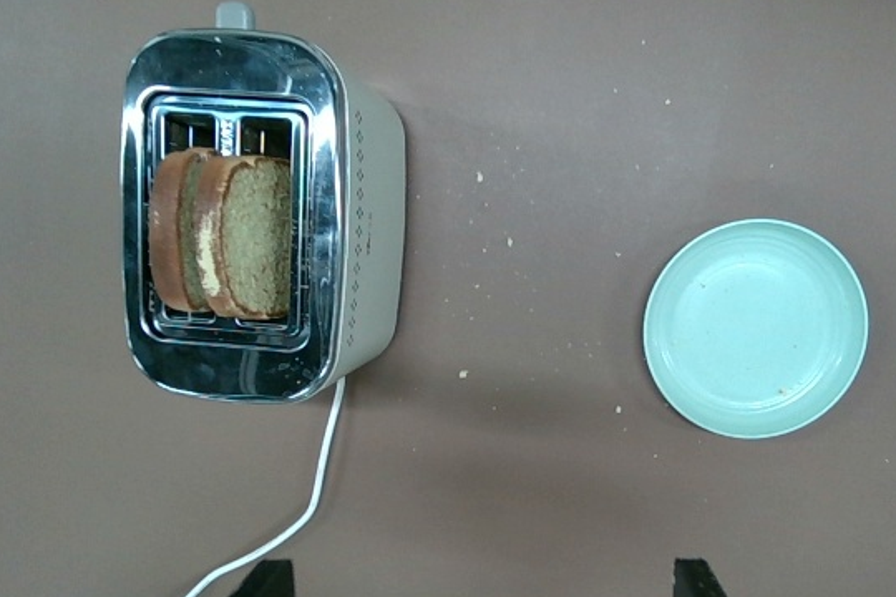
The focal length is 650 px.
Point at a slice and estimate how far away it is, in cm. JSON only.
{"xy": [243, 213], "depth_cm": 39.9}
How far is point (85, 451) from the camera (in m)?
0.652
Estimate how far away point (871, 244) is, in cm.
57.6
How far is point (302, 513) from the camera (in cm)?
64.4
